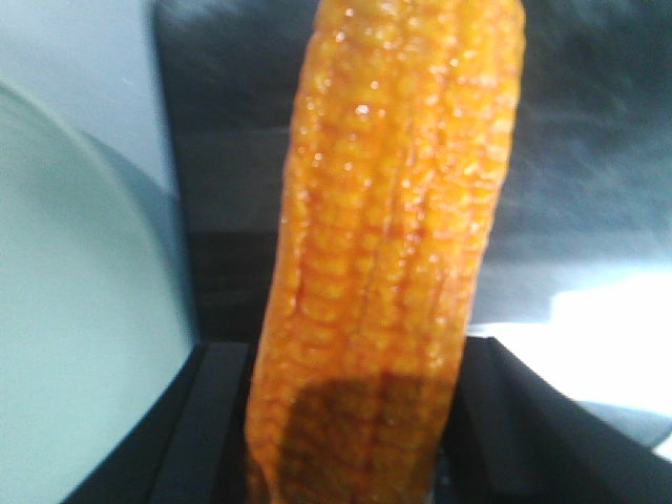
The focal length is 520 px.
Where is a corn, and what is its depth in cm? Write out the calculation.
Location: (406, 99)
Edge pixels: (280, 235), (479, 266)
Size in the image = √((479 − 280)² + (266 − 235)²) = 201 px
Real size ≈ 3.5 cm
Depth = focal length × real size ÷ size in the image = 520 × 3.5 ÷ 201 = 9.1 cm
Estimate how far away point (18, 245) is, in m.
0.181
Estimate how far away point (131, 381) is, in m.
0.182
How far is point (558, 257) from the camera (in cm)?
15.2
